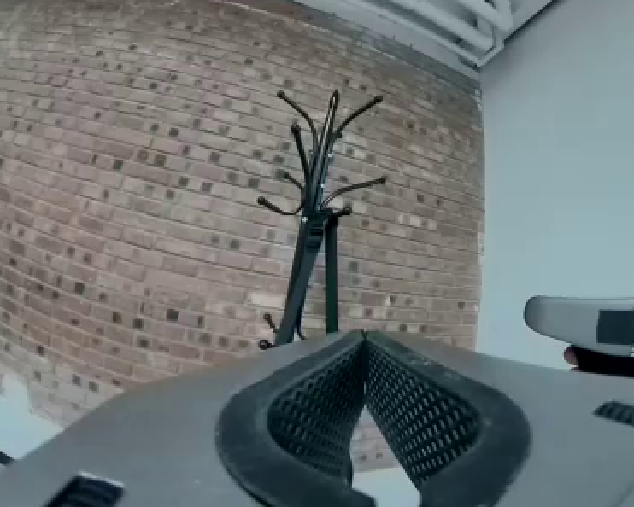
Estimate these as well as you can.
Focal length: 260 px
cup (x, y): Not in view.
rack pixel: (x=320, y=217)
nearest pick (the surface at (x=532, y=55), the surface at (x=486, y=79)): The surface at (x=532, y=55).
